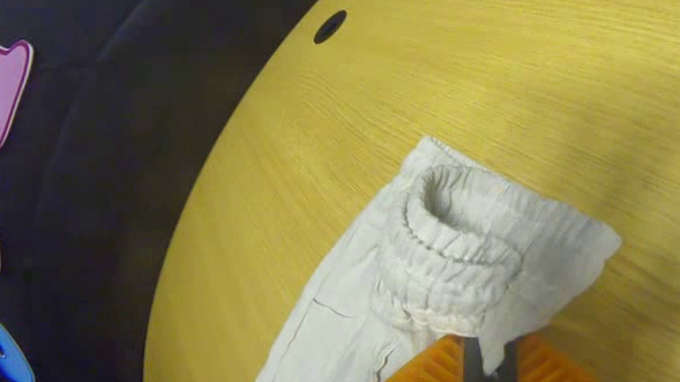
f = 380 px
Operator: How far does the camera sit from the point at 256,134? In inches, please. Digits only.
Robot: 17.5
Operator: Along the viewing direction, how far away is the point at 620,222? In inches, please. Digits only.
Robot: 4.5
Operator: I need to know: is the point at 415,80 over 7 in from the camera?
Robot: Yep
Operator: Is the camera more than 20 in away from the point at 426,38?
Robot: Nope
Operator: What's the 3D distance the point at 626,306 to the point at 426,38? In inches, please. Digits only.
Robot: 10.4
